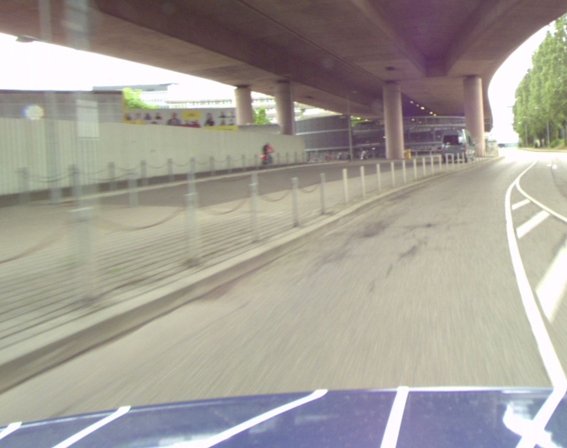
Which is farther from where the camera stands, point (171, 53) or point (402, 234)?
point (171, 53)

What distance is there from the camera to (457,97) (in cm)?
6881

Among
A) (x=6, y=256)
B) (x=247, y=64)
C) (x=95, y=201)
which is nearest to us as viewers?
(x=6, y=256)

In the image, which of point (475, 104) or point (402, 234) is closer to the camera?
point (402, 234)

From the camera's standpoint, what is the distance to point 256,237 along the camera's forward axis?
8.83 metres

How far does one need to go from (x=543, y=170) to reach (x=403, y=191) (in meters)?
10.3

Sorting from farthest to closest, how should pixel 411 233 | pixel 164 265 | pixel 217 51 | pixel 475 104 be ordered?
pixel 475 104, pixel 217 51, pixel 411 233, pixel 164 265

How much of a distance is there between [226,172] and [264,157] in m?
3.22

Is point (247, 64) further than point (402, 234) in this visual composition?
Yes

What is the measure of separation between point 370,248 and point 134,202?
924cm

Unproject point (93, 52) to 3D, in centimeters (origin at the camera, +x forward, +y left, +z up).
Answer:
(3707, 1315, 1259)

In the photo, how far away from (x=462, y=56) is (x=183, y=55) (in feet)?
77.1

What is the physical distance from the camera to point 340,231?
9.76 meters

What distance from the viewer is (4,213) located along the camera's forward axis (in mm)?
13351

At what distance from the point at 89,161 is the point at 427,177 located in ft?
44.2

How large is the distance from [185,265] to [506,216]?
21.2 ft

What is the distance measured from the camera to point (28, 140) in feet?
59.9

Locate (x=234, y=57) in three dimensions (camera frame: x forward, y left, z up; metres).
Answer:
(39.31, 3.73, 13.73)

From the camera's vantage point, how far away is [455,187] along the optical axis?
15.7 meters

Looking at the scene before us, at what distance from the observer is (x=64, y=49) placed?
4.73m

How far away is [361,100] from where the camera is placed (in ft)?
228

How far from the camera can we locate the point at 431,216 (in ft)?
33.1

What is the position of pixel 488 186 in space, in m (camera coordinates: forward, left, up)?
(15.42, -7.32, 1.23)
